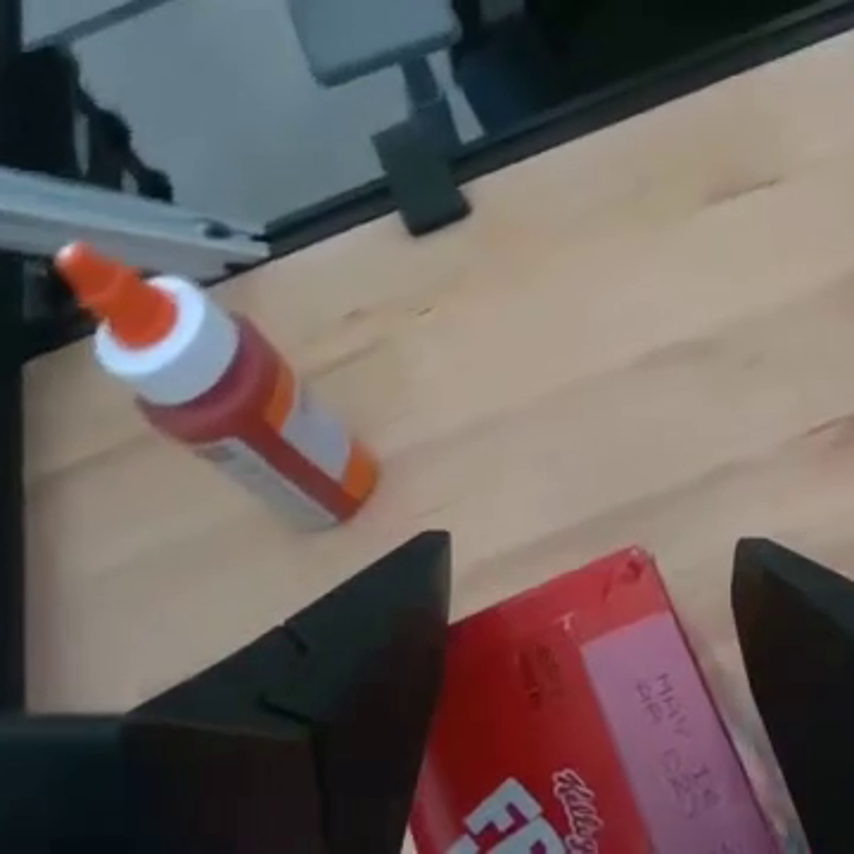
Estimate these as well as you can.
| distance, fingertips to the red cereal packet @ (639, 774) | 2.9 cm |
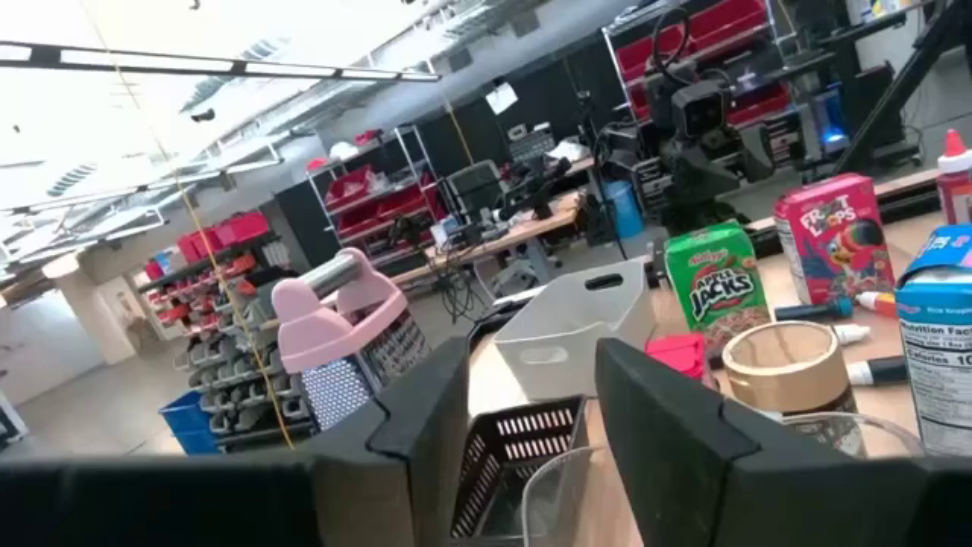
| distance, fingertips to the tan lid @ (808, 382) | 21.0 cm |
